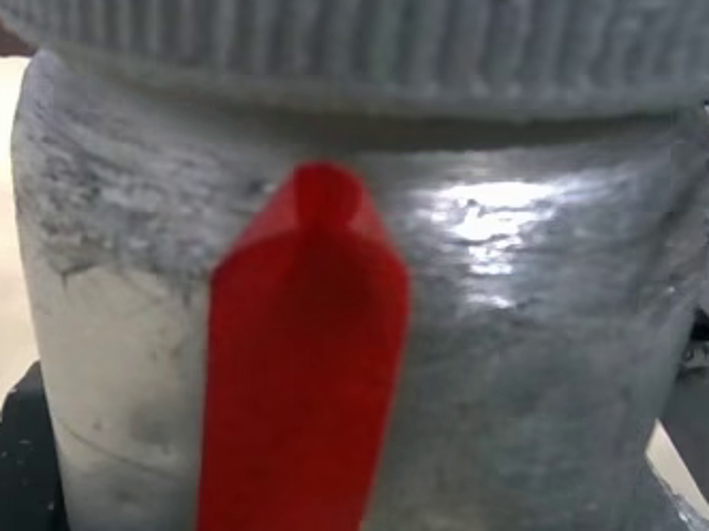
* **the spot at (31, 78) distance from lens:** 0.060 m
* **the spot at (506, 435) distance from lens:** 0.055 m
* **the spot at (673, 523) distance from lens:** 0.069 m
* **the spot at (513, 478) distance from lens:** 0.056 m
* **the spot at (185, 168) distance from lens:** 0.053 m
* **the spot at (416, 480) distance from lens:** 0.054 m
